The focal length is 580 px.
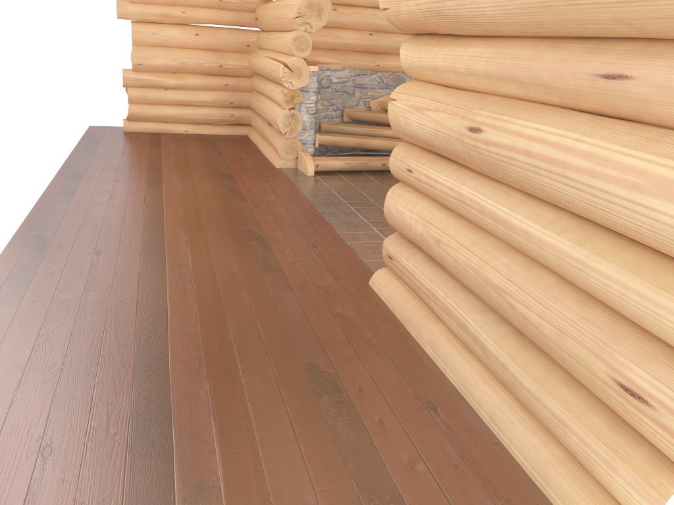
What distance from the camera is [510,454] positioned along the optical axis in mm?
2884

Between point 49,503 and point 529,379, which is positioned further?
point 529,379

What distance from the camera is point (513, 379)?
2983 mm

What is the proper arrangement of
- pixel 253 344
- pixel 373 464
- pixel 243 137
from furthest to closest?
1. pixel 243 137
2. pixel 253 344
3. pixel 373 464

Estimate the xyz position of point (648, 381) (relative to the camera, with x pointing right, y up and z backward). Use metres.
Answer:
(1.14, -0.47, -2.13)

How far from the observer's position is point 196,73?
11.0 m

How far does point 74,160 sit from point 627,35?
7859mm

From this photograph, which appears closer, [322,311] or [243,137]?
[322,311]

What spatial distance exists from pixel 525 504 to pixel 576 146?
5.16 ft

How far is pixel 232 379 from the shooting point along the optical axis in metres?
3.35

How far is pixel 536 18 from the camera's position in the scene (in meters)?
2.74

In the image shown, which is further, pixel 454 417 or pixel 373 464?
pixel 454 417

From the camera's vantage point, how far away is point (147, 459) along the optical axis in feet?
8.78

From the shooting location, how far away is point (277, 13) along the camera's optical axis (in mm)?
8838

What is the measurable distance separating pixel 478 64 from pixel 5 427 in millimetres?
3153

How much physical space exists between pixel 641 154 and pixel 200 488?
7.36 ft

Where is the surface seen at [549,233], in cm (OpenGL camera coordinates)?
(99, 9, -271)

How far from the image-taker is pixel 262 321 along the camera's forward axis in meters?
4.05

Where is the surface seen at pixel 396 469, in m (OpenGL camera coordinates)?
(0.28, -1.01, -2.73)

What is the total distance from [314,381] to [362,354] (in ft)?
1.52

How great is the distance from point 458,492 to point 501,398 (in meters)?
0.67

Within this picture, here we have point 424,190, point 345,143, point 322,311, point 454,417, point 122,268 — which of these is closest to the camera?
point 454,417

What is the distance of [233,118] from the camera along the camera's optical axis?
11397mm
